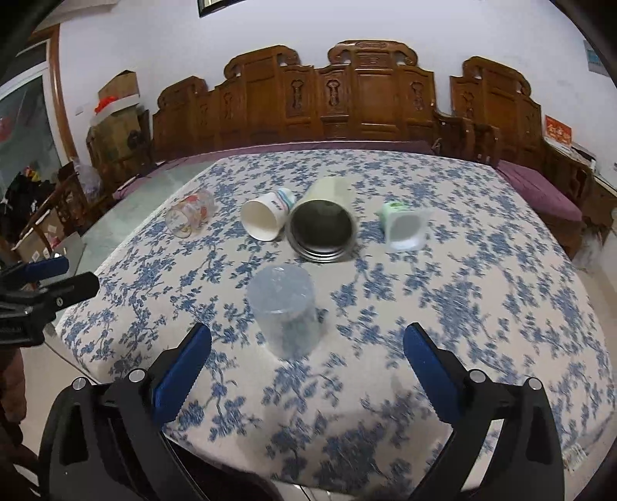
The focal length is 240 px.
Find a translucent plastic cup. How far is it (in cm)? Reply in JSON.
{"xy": [281, 293], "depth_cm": 18.7}
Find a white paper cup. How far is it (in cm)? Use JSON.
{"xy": [264, 214], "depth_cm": 35.2}
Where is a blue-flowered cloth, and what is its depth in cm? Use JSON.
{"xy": [346, 418], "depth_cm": 17.1}
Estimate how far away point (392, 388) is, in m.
0.186
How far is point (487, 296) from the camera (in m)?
0.239
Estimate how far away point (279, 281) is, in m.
0.197
